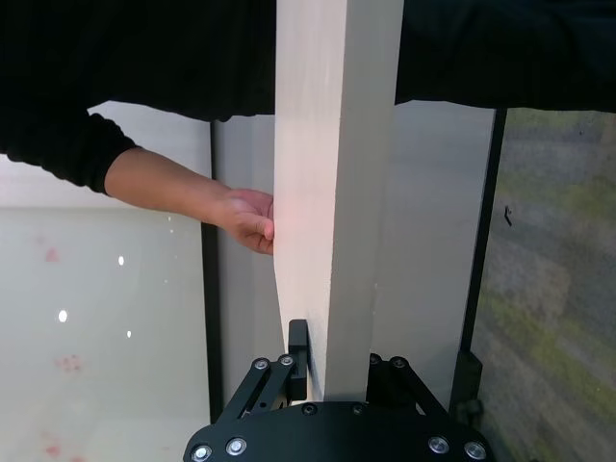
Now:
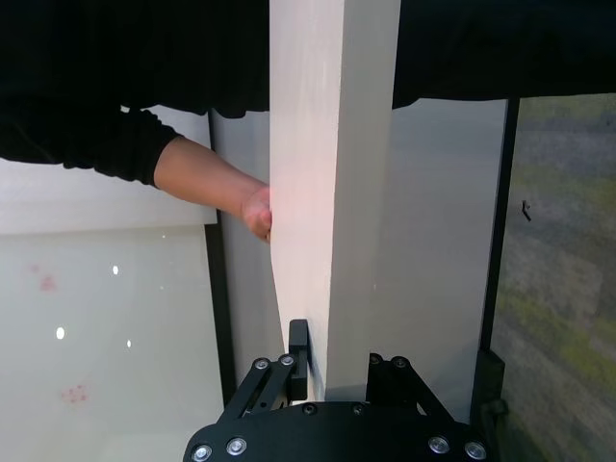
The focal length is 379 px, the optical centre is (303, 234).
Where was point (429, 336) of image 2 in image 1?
[411, 334]
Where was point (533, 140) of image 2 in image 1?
[517, 148]
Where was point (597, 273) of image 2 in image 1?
[566, 276]
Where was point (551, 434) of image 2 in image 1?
[520, 433]
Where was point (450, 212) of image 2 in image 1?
[436, 214]
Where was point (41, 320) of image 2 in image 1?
[42, 291]
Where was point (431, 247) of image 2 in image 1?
[416, 247]
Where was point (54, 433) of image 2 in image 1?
[47, 401]
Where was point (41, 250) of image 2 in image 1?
[47, 225]
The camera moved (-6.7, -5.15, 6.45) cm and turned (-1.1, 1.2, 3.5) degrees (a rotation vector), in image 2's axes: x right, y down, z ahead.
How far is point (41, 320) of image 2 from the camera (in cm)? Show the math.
In image 1: (42, 291)
Lens distortion: small
Corrected for the turn = (42, 291) rotated by (1.1, -1.2, -3.5) degrees = (35, 301)
Disparity in y = 301 - 320 = -19 px
Pixels from centre = 301 - 234 = 67 px
Depth = (focal length * move down - pixels from centre * move ahead) / disparity = (379 * (-5.15) - 67 * 6.45) / (-19) = (-1951.85 - 432.15) / (-19) = -2384 / (-19) = 125.5 cm
